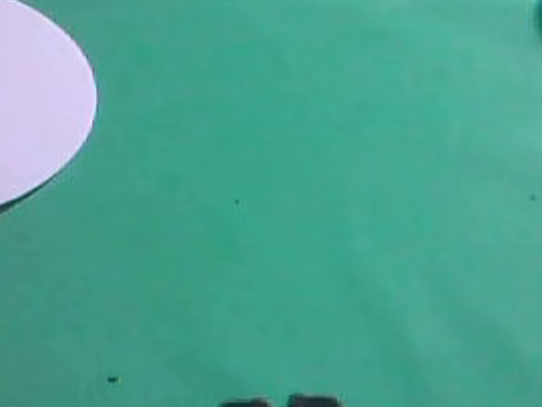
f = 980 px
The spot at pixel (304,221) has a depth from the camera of 0.294 m.
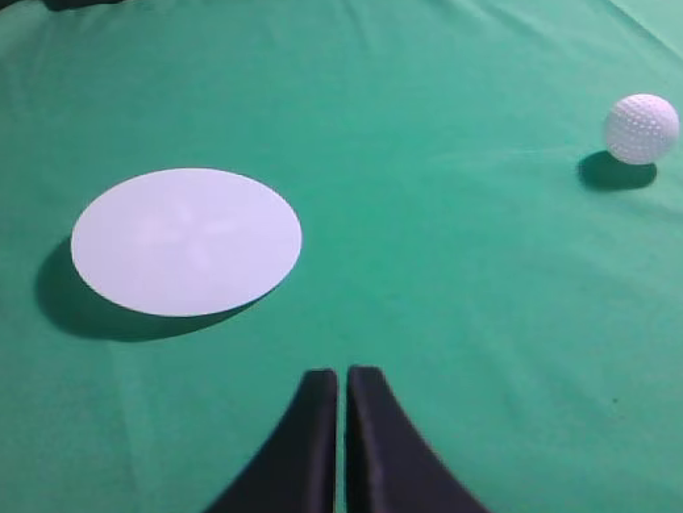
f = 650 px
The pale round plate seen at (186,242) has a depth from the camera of 0.341 m.
